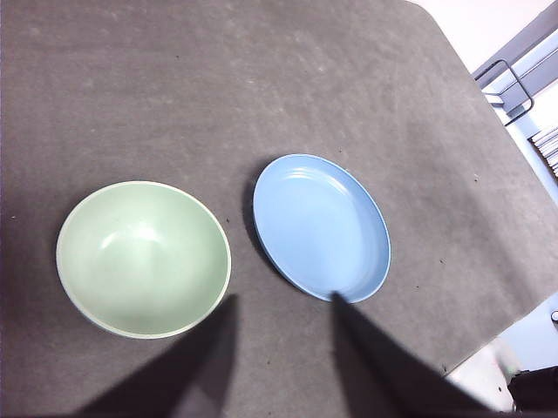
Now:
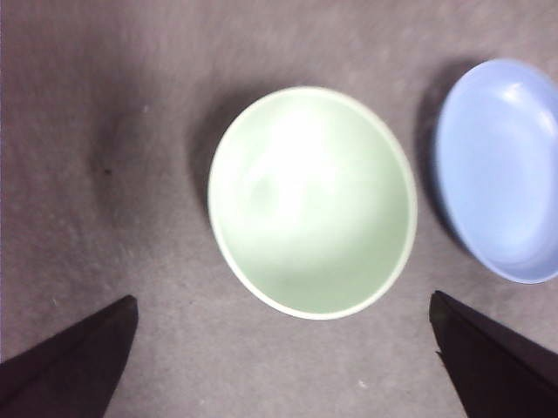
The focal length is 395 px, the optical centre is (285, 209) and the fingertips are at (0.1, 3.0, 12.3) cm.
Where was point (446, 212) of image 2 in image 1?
[272, 261]
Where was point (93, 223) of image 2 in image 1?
out of view
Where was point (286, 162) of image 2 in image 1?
[132, 239]
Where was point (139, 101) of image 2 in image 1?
[8, 212]
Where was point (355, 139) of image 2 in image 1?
[183, 214]
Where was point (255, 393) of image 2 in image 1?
out of view
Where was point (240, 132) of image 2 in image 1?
[82, 216]
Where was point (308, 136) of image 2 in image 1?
[146, 217]
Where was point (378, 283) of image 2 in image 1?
[208, 307]
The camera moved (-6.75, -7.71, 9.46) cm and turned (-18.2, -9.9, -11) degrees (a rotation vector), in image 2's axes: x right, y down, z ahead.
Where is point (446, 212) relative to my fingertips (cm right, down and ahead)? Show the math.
In image 1: (272, 261)
Lens distortion: small
Without the rotation = (272, 261) rotated by (18.2, 9.9, 11) degrees = (343, 138)
Shift in x = 343 - 446 = -103 px
Pixels from centre = 343 - 285 = 58 px
Depth = (focal length * move right - pixels from centre * move ahead) / shift = (395 * (-6.75) - 58 * 9.46) / (-103) = (-2666.25 - 548.68) / (-103) = -3214.93 / (-103) = 31.2 cm
Right of the camera = (x - centre x) * depth / focal length = (446 - 285) * 31.2 / 395 = 12.7 cm
Down from the camera = (y - centre y) * depth / focal length = (212 - 209) * 31.2 / 395 = 0.2 cm
Offset = (right, down, depth) - fingertips = (12.7, 0.2, 31.2) - (0.1, 3.0, 12.3) = (12.6, -2.8, 18.9) cm
Would the fingertips close on that exact spot? no
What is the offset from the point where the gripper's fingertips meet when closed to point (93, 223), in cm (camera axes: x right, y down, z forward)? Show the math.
In image 1: out of view, so can't triangulate
Depth by eye ≈ 23.3 cm
Right of the camera = (x - centre x) * depth / focal length = (93 - 285) * 23.3 / 395 = -11.3 cm
Down from the camera = (y - centre y) * depth / focal length = (223 - 209) * 23.3 / 395 = 0.8 cm
Offset = (right, down, depth) - fingertips = (-11.3, 0.8, 23.3) - (0.1, 3.0, 12.3) = (-11.4, -2.2, 11.0) cm
Would the fingertips close on that exact spot? no
